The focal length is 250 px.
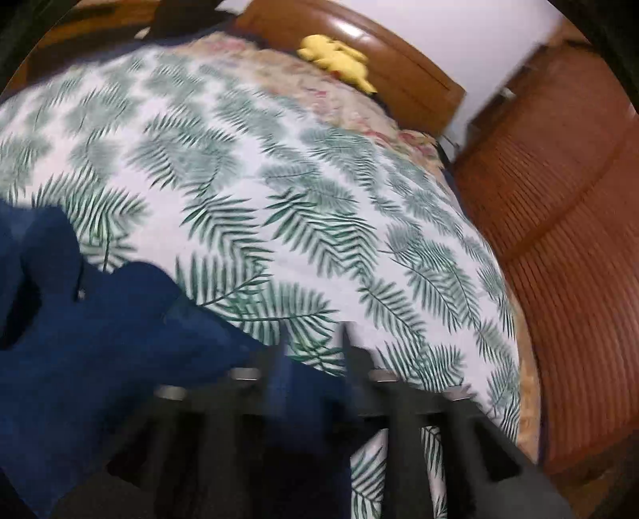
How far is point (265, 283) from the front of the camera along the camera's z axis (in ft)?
0.73

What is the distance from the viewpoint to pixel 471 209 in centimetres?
91.0

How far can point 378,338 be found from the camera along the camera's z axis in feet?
0.79

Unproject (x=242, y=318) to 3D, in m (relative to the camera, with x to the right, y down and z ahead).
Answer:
(-0.057, 0.043, 0.193)

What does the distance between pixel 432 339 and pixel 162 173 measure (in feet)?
1.26

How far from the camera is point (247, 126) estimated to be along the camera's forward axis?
380 mm

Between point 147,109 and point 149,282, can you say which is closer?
point 149,282

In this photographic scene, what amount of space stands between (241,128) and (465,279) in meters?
0.47

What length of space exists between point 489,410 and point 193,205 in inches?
18.07

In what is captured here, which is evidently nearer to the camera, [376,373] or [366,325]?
[376,373]

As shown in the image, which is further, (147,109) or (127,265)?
(147,109)

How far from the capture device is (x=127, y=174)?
0.20 meters

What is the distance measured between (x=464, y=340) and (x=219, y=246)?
33.7cm

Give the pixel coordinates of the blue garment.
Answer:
[100,339]

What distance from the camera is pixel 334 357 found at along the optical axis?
8.25 inches

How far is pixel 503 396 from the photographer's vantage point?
250mm

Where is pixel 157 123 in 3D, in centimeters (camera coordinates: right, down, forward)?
(-23.4, -21.4, 27.1)

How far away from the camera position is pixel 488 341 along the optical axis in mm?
300
